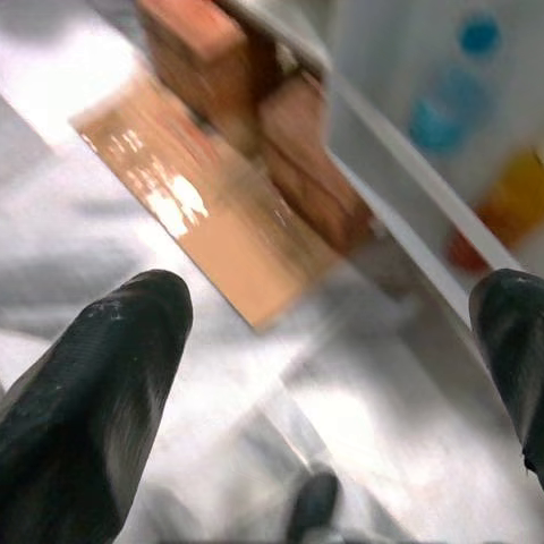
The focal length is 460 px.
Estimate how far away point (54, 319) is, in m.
0.77
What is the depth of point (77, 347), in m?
0.07
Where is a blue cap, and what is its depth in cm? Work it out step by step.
Pixel: (478, 36)
Edges: (459, 34), (500, 34)
Span in the image = 500 - 459 = 41 px
Actual span: about 2.9 cm
Distance = focal length * actual span / span in the image = 460 * 2.9 / 41 = 32.5 cm
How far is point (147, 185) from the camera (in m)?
0.86
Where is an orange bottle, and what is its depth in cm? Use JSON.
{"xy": [542, 175], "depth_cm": 35.0}
